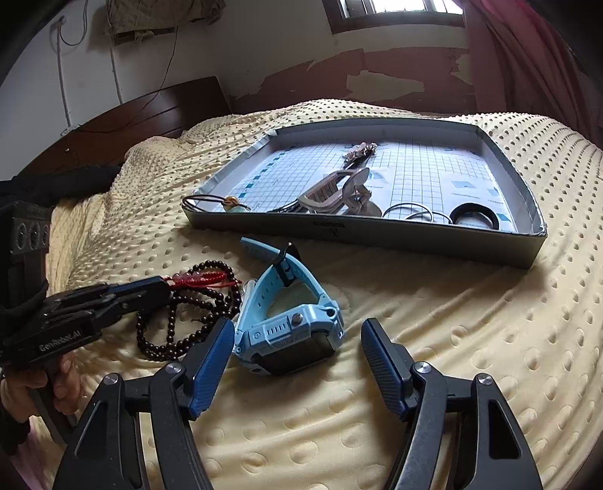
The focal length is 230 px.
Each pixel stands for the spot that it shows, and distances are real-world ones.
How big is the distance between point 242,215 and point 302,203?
0.051 m

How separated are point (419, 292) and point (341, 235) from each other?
6.6 centimetres

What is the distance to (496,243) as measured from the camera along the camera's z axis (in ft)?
0.343

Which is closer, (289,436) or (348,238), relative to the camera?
(289,436)

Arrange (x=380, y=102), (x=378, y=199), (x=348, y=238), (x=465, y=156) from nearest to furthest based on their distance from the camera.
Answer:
(x=348, y=238), (x=378, y=199), (x=465, y=156), (x=380, y=102)

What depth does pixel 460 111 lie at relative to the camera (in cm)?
63.5

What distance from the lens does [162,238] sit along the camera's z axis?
9.16 inches

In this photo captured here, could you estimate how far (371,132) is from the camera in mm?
300

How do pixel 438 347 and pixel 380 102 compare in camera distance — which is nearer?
pixel 438 347

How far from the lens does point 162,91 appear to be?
0.891m

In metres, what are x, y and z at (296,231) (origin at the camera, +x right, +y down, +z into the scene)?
(-0.001, -0.024, 0.177)

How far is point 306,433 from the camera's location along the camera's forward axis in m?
0.081

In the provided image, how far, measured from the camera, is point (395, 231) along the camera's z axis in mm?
137

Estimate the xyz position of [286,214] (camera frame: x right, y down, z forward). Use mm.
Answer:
(-8, -35, 166)

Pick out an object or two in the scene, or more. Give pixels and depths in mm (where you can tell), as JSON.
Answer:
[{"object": "dark bangle", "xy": [476, 221]}, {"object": "dark bead string", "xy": [189, 320]}, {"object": "dark wooden headboard", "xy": [151, 113], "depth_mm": 893}, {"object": "light-blue watch", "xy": [290, 324], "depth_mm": 99}]

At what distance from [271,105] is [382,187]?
1.311 m

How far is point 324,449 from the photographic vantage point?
7.2 cm

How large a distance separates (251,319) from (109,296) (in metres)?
0.105
